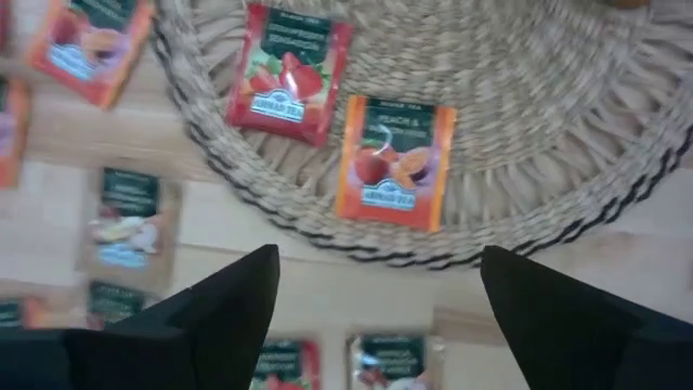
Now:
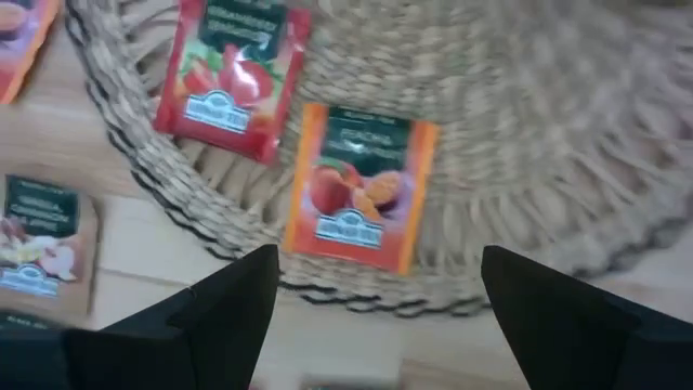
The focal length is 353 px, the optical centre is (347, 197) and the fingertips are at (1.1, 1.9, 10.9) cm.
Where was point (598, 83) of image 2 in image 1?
[580, 70]
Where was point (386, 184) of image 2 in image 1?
[416, 158]
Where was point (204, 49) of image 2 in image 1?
[265, 57]
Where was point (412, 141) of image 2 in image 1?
[435, 123]
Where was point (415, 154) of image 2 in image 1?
[438, 133]
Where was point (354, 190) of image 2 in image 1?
[391, 164]
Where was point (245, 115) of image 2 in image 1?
[301, 107]
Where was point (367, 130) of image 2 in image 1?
[399, 115]
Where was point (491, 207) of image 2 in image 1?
[501, 173]
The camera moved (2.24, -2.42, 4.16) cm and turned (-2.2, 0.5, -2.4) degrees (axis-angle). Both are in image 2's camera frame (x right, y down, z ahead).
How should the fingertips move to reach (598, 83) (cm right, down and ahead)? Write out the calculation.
Match in image 1: (580, 70)
Lens distortion: small
With the camera's turn undone = (580, 70) rotated by (2.2, -0.5, 2.4) degrees = (584, 65)
Shift in y = 65 - 83 = -18 px
Pixels from centre = 65 - 197 = -132 px
Depth = (focal length × move down - pixels from centre × move ahead) / shift = (353 × (-2.42) - (-132) × 4.16) / (-18) = (-854.26 - (-549.12)) / (-18) = -305.14 / (-18) = 17.0 cm
Right of the camera ≈ 12.3 cm
Down from the camera ≈ -5.5 cm
From the fingertips = (right, down, depth) - fingertips = (12.3, -5.5, 17.0) - (1.1, 1.9, 10.9) = (11.2, -7.4, 6.1) cm
Between the fingers? no
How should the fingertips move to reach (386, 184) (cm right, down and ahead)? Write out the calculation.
Match in image 1: (416, 158)
Lens distortion: small
With the camera's turn undone = (416, 158) rotated by (2.2, -0.5, 2.4) degrees = (415, 147)
Shift in y = 147 - 184 = -37 px
Pixels from centre = 147 - 197 = -50 px
Depth = (focal length × move down - pixels from centre × move ahead) / shift = (353 × (-2.42) - (-50) × 4.16) / (-37) = (-854.26 - (-208)) / (-37) = -646.26 / (-37) = 17.5 cm
Right of the camera = (x - centre x) × depth / focal length = (386 - 347) × 17.5 / 353 = 1.9 cm
Down from the camera = (y - centre y) × depth / focal length = (184 - 197) × 17.5 / 353 = -0.6 cm
From the fingertips = (right, down, depth) - fingertips = (1.9, -0.6, 17.5) - (1.1, 1.9, 10.9) = (0.8, -2.5, 6.6) cm
Between the fingers? no
